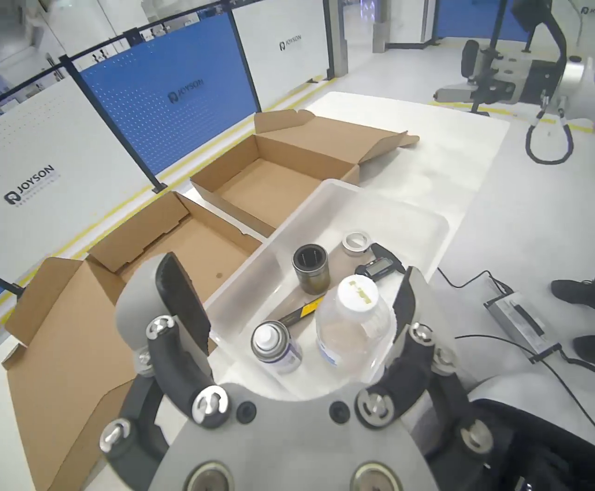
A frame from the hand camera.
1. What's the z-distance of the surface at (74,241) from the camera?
Roughly 1949 mm
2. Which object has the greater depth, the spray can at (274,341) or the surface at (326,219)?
The surface at (326,219)
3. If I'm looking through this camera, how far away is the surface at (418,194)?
Roughly 449 mm
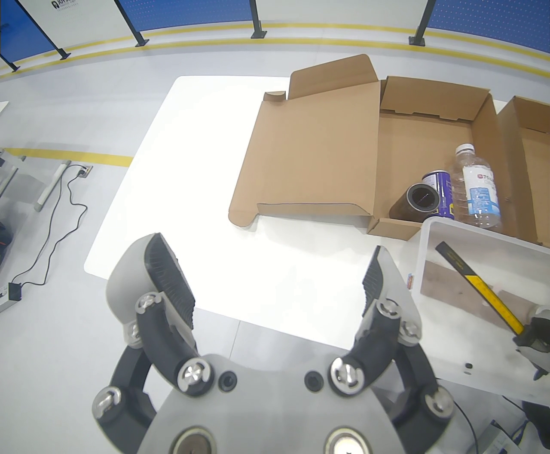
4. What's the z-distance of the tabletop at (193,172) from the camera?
Roughly 475 mm
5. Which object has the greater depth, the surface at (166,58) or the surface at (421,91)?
The surface at (166,58)
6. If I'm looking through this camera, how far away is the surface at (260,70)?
Roughly 1757 mm
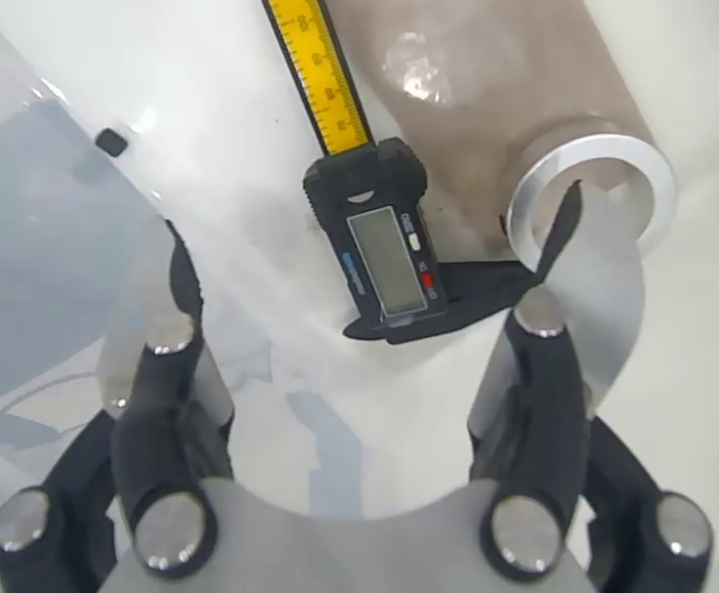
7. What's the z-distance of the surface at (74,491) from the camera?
Roughly 81 mm
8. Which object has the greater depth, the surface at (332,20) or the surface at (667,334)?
The surface at (667,334)
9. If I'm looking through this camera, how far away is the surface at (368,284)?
Roughly 149 mm
